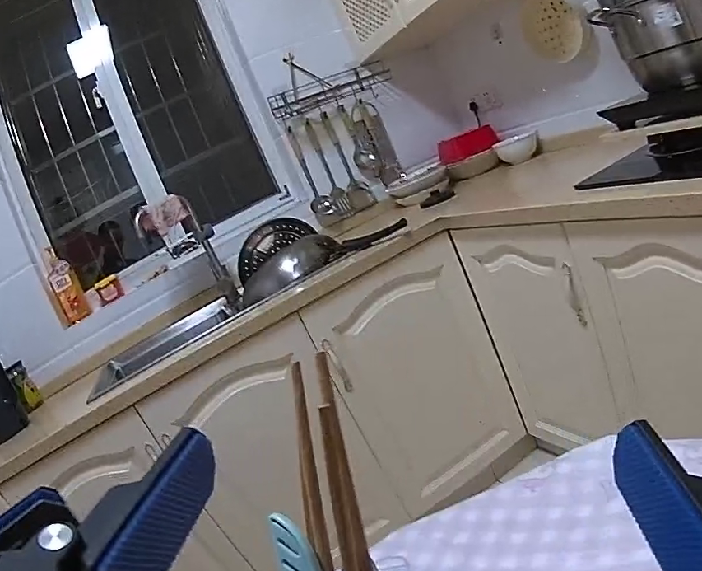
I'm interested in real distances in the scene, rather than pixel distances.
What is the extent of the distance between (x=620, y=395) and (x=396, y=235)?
649 mm

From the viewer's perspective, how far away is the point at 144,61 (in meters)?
1.59

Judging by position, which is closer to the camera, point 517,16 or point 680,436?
point 680,436

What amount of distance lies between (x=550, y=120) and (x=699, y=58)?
84.7 centimetres

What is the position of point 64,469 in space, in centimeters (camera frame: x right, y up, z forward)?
(-66.4, -40.9, 97.1)

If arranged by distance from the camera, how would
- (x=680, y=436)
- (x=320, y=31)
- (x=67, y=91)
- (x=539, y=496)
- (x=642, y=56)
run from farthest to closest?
(x=320, y=31) → (x=67, y=91) → (x=680, y=436) → (x=642, y=56) → (x=539, y=496)

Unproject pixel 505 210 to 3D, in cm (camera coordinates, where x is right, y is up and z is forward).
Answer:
(32.3, 15.9, 102.8)

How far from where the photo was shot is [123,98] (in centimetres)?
157.5

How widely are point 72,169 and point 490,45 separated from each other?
149.6 centimetres

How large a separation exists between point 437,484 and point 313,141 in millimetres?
1192

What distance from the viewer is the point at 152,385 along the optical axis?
104.1cm

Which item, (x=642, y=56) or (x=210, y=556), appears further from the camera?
(x=210, y=556)

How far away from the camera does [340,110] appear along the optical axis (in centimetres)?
175.8

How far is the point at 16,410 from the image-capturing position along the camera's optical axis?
115.5 cm

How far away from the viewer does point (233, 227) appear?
1718mm

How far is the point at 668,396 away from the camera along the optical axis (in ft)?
2.72

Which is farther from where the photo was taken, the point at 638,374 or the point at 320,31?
the point at 320,31

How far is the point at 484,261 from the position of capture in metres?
1.20

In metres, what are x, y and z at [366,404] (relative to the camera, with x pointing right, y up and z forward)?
(0.035, -0.292, 1.227)

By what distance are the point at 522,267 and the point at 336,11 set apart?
49.98 inches

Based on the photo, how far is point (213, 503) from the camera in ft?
3.60

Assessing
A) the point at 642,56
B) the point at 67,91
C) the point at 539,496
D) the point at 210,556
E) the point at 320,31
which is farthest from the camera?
the point at 320,31

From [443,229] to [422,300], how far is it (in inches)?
7.38
